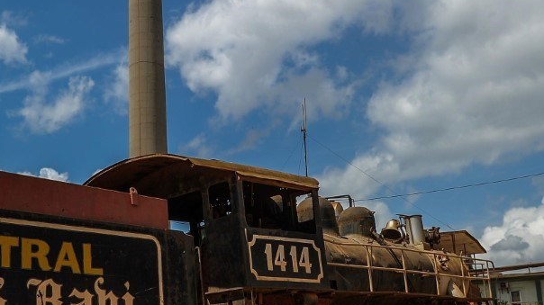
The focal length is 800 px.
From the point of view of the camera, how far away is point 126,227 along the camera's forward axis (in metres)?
9.29

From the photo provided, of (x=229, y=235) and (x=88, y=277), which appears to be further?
(x=229, y=235)

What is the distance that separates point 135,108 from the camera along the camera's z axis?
1218 inches

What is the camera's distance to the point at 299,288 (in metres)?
11.6

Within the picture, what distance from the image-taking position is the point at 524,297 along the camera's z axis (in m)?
48.6

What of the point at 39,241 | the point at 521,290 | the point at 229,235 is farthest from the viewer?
the point at 521,290

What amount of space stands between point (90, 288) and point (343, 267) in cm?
524

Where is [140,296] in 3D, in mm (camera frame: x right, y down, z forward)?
(-1558, 1704, 9279)

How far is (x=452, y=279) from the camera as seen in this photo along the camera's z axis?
16076 mm

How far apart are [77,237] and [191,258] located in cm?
188

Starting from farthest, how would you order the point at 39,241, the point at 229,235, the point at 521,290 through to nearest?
the point at 521,290
the point at 229,235
the point at 39,241

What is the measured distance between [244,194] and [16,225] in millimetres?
4563

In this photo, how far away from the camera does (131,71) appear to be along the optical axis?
1231 inches

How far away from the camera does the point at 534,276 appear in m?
48.5

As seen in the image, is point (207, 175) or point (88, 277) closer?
point (88, 277)

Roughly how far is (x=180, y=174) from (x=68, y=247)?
315 centimetres

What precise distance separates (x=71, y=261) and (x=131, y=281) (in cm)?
93

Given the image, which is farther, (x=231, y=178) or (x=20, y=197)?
(x=231, y=178)

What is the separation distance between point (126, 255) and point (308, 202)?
15.5ft

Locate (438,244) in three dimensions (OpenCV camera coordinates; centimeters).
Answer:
(344, 193, 1708)

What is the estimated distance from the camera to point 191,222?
12623mm

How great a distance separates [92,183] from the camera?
11503 mm

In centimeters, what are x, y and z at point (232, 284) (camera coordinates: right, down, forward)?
(-54, 182, 1092)
